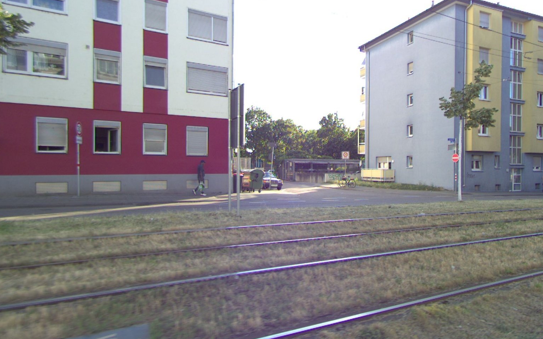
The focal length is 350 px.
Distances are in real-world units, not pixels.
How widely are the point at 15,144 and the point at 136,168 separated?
4.81m

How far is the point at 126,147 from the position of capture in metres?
17.4

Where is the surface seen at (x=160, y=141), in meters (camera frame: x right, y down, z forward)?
(-5.64, -1.35, 18.27)

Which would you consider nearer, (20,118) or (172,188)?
(20,118)

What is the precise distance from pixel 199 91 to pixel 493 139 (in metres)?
23.9

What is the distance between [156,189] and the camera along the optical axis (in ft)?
59.4

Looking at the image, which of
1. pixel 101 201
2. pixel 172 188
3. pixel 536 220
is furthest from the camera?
pixel 172 188

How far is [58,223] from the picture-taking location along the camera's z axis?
7.49 meters

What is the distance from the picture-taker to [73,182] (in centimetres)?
1650

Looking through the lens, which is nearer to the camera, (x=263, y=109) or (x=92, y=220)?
(x=92, y=220)

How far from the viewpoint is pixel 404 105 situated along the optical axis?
31894mm

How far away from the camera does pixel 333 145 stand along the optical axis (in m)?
59.0

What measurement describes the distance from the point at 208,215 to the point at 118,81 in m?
11.5

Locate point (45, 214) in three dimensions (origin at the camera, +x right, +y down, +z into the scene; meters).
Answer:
(-5.94, 1.14, 9.63)

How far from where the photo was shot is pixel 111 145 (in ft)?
63.8

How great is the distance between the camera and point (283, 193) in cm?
1969

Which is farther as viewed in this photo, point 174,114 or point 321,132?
point 321,132

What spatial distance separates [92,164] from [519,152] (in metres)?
33.2

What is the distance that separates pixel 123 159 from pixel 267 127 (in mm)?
38044

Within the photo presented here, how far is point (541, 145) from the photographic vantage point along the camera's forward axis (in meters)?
29.6

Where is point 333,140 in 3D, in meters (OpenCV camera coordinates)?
(10.78, -4.71, 59.23)

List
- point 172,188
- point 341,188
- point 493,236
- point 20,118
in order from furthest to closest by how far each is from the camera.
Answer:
point 341,188, point 172,188, point 20,118, point 493,236

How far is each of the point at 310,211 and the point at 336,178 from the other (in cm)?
2558
